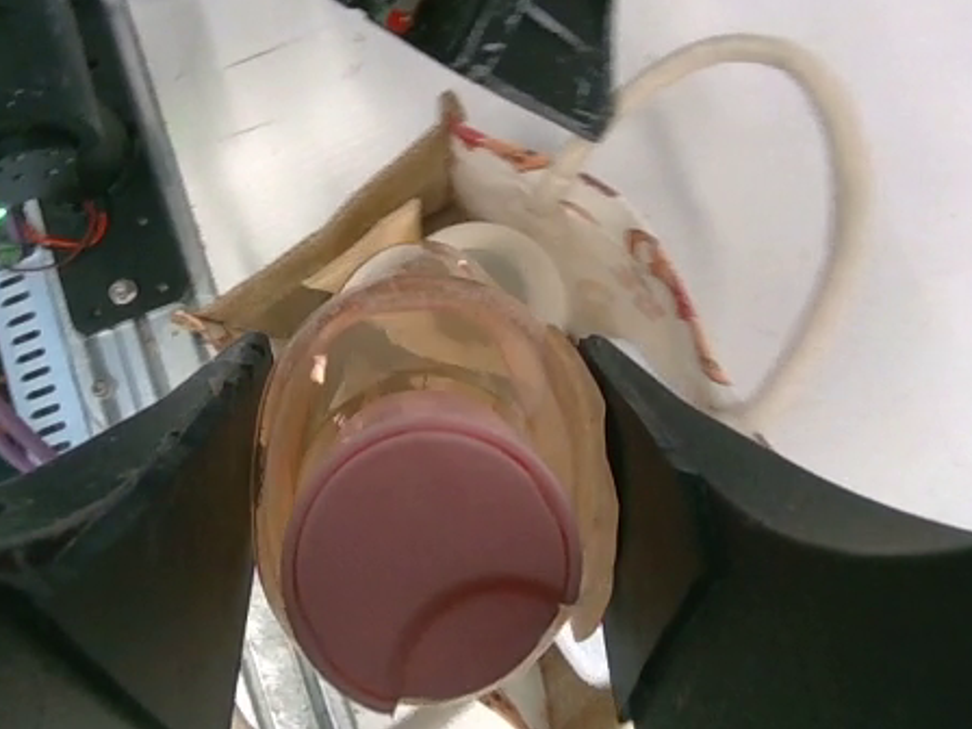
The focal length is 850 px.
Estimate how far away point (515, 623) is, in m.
0.086
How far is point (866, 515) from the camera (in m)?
0.073
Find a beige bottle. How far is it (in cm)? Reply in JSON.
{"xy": [435, 508], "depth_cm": 8.5}
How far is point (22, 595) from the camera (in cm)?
5.7
